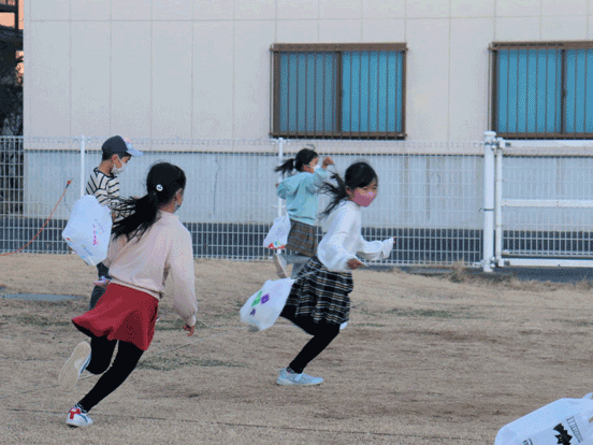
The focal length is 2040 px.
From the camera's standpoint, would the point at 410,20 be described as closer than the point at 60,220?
No

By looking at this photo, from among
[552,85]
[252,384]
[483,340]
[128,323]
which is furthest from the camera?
[552,85]

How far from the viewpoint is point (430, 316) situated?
19.2 meters

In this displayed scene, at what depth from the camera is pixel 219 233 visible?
2645 centimetres

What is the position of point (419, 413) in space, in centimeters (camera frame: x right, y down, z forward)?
(70, 108, 1161)

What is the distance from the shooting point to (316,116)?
34668 millimetres

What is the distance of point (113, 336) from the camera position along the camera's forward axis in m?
10.6

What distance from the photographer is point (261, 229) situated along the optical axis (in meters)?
26.2

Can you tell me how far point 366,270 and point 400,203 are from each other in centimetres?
314

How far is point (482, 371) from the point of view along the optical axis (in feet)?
46.3

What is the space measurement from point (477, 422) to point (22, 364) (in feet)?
13.3

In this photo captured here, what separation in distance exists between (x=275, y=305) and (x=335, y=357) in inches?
118

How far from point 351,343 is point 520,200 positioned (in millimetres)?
8210

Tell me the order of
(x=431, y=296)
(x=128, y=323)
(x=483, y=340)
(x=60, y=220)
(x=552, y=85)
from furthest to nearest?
1. (x=552, y=85)
2. (x=60, y=220)
3. (x=431, y=296)
4. (x=483, y=340)
5. (x=128, y=323)

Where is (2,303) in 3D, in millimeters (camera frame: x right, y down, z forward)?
(-2723, 752, 18915)

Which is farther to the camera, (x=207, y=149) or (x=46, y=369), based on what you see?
(x=207, y=149)

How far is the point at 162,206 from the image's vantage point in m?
10.9

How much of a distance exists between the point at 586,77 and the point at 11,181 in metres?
10.2

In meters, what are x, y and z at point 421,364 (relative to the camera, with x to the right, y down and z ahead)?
(0.89, 1.01, 14.57)

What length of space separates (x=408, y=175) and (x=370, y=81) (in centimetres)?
548

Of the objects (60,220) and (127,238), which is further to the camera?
(60,220)

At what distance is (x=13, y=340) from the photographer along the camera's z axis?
1576 cm

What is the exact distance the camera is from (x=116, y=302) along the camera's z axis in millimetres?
10641
